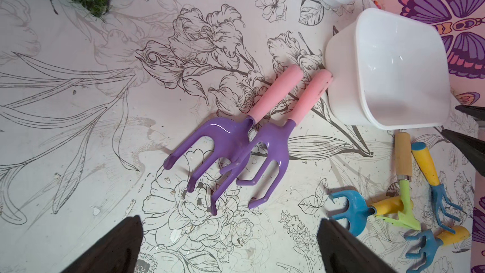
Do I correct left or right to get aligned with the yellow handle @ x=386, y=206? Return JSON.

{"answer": "right"}

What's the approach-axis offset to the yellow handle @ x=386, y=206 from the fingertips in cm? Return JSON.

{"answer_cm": 16.6}

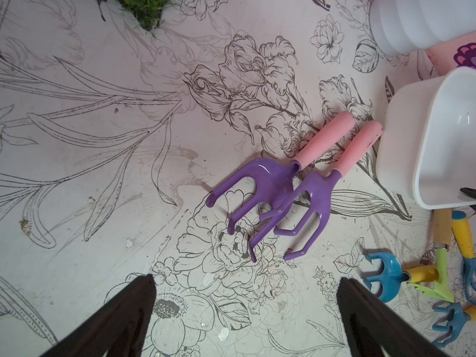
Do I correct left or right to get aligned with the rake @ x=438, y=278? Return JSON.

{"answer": "right"}

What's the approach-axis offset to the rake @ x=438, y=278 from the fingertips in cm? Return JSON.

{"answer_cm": 15.5}

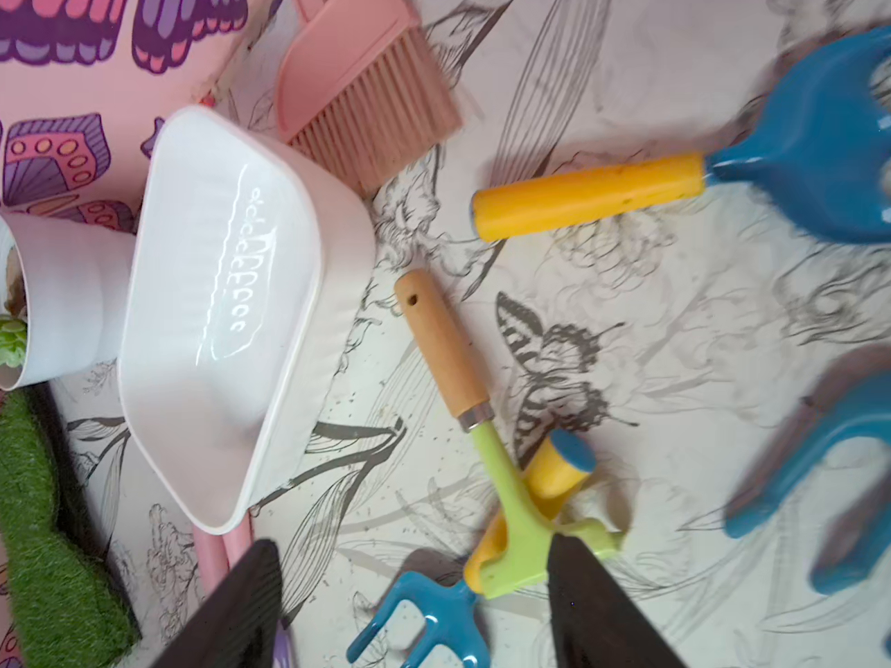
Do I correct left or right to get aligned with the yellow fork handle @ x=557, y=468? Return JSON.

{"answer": "right"}

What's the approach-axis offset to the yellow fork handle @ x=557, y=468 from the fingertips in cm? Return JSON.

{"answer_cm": 10.4}

